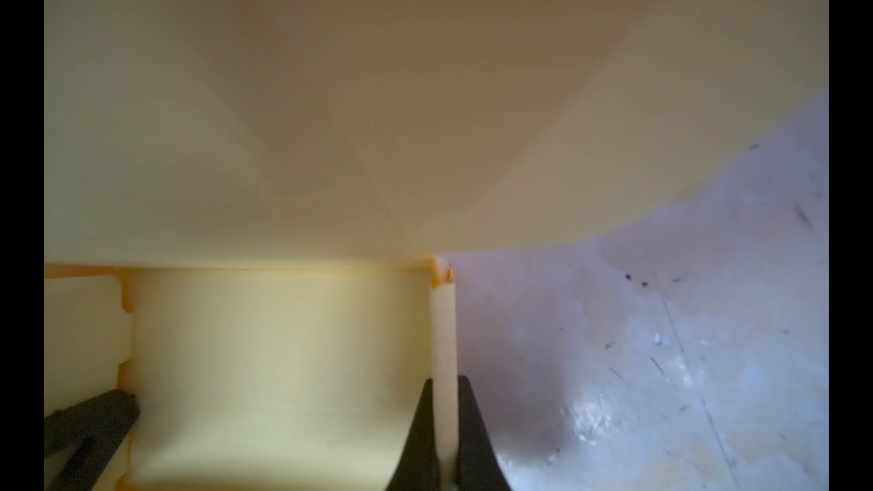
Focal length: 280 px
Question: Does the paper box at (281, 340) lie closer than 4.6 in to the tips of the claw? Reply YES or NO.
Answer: YES.

